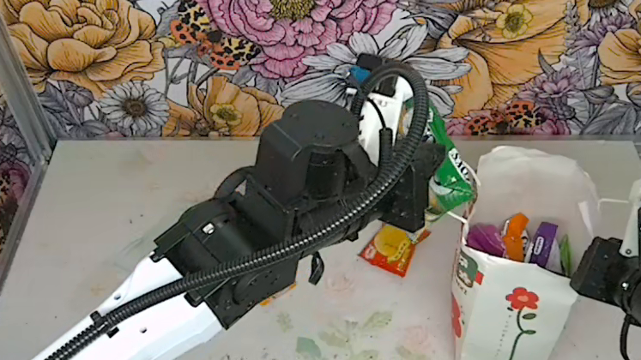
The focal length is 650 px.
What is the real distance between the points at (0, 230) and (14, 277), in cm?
12.3
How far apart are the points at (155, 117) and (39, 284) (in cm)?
37.5
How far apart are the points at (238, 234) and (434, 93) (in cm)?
78.8
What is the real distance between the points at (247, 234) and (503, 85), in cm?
82.7
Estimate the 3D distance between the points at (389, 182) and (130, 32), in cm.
81.9
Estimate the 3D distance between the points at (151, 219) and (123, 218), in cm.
4.8
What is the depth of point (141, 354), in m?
0.433
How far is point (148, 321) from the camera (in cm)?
43.7
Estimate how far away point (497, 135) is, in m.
1.286
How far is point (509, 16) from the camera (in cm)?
107.3
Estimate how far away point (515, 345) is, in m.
0.846
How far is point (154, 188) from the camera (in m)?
1.154
